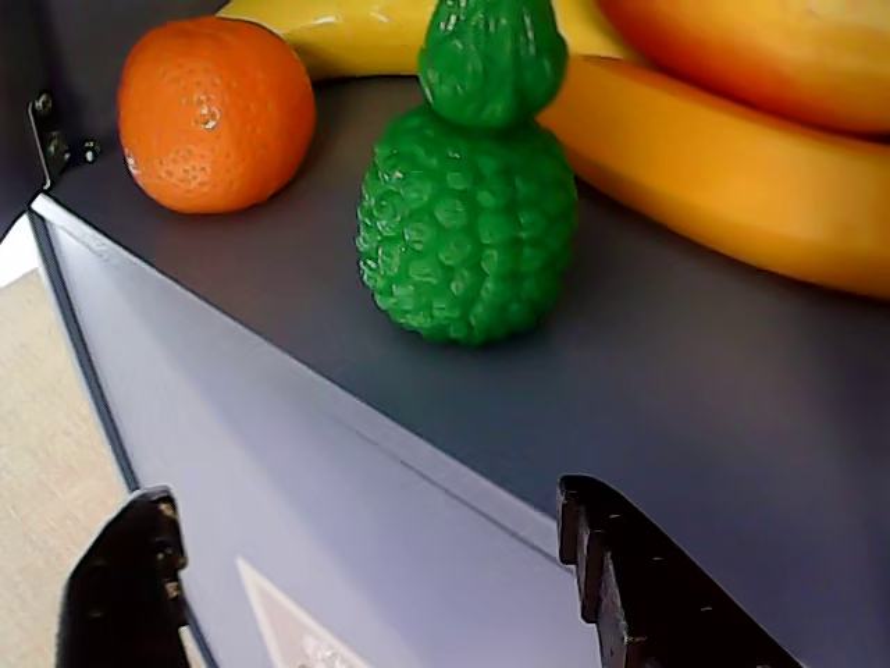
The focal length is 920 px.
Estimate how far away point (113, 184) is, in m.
0.249
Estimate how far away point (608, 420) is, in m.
0.165
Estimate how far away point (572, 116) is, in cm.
20.6
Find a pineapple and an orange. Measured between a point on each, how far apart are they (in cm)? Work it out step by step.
Pineapple: at (472, 230), depth ≈ 15.7 cm
Orange: at (216, 113), depth ≈ 20.9 cm
Gap across the image ≈ 6.9 cm
Depth gap = 20.9 - 15.7 = 5.2 cm
Distance = √(gap across the image² + depth gap²) = √(6.9² + 5.2²) = 8.6 cm
